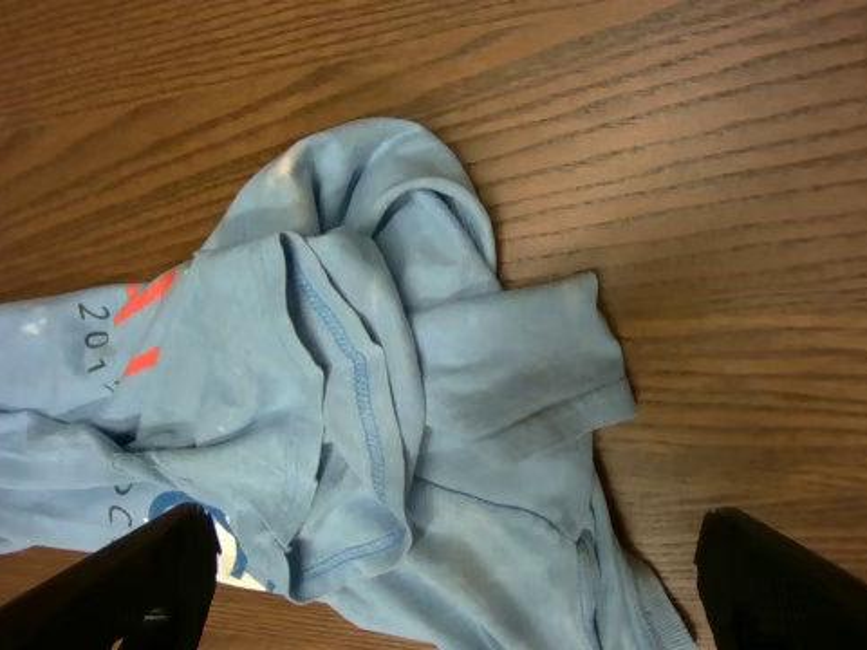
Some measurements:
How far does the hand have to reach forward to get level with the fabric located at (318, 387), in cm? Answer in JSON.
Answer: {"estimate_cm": 13.1}
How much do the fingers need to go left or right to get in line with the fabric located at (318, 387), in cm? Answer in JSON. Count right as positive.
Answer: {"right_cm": -5.6}
